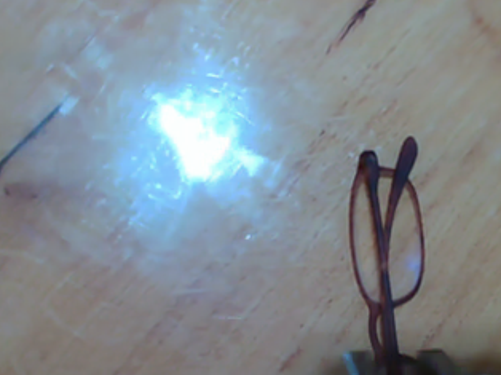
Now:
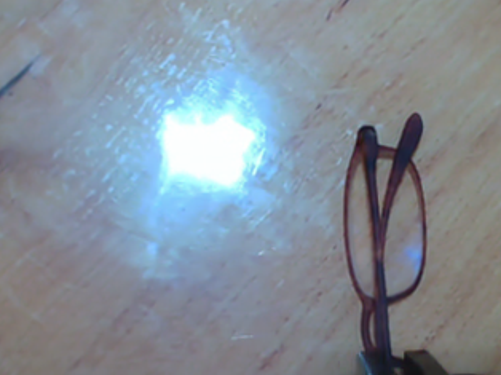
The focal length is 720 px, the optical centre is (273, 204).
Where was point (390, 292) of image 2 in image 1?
[394, 297]
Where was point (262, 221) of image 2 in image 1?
[276, 238]
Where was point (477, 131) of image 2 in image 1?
[466, 149]
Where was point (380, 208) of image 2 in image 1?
[383, 223]
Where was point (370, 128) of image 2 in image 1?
[371, 152]
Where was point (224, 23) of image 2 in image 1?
[234, 60]
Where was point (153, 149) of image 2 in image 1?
[175, 177]
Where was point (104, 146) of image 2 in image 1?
[130, 176]
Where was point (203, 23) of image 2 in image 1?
[215, 61]
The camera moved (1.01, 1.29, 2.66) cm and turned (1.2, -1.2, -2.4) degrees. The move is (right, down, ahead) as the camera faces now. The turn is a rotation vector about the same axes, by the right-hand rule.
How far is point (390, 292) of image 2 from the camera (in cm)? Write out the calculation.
In image 1: (394, 297)
Lens distortion: small
Without the rotation = (394, 297) rotated by (-1.2, 1.2, 2.4) degrees = (406, 318)
Disparity in y = 318 - 292 = 26 px
Pixels from centre = 318 - 204 = 114 px
Depth = (focal length * move down - pixels from centre * move ahead) / disparity = (720 * 1.29 - 114 * 2.66) / 26 = (928.8 - 303.24) / 26 = 625.56 / 26 = 24.1 cm
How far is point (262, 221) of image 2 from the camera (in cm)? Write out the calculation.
In image 1: (276, 238)
Lens distortion: small
Without the rotation = (276, 238) rotated by (-1.2, 1.2, 2.4) degrees = (289, 254)
Disparity in y = 254 - 221 = 33 px
Pixels from centre = 254 - 204 = 50 px
Depth = (focal length * move down - pixels from centre * move ahead) / disparity = (720 * 1.29 - 50 * 2.66) / 33 = (928.8 - 133) / 33 = 795.8 / 33 = 24.1 cm
